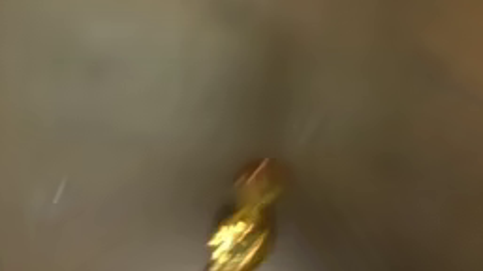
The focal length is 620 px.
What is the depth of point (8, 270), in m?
0.232
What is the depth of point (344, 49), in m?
0.242
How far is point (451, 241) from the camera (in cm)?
24.2
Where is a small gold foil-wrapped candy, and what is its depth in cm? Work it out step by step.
Position in the image: (241, 241)
Endpoints: (217, 229), (269, 250)
Size in pixels = sqrt((269 - 217)^2 + (250 - 229)^2) = 56 px
Real size ≈ 2.2 cm
Depth = focal length * real size / size in pixels = 620 * 2.2 / 56 = 24.4 cm
